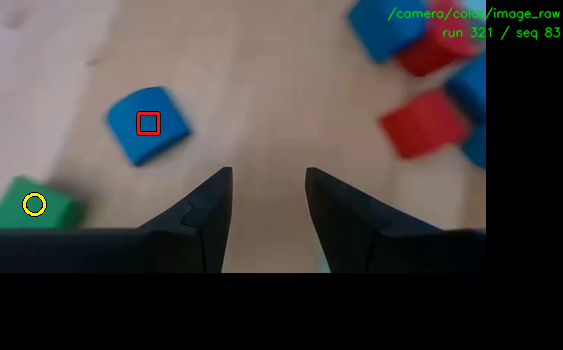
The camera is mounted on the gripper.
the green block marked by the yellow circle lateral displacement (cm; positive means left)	11
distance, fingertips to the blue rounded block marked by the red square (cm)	6
